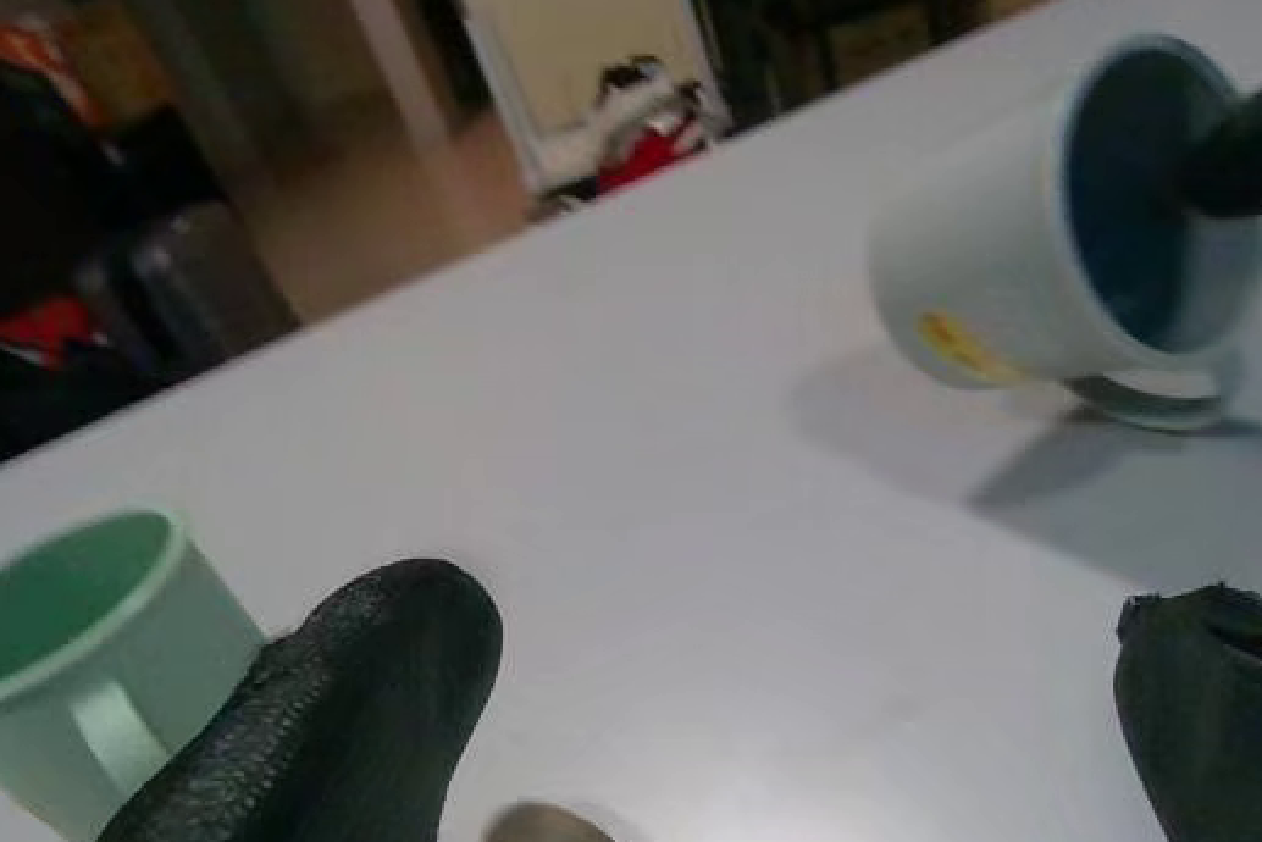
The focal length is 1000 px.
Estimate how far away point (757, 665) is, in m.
0.275
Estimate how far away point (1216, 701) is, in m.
0.081
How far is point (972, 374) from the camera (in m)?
0.293
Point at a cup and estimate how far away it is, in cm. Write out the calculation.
Pixel: (1045, 257)
Edge pixels: (1043, 379), (1113, 49)
Size in the image = √((1113 - 1043)² + (379 - 49)²) = 337 px
True size ≈ 8.2 cm
Distance from the camera = focal length · true size / size in the image = 1000 · 8.2 / 337 = 24.3 cm
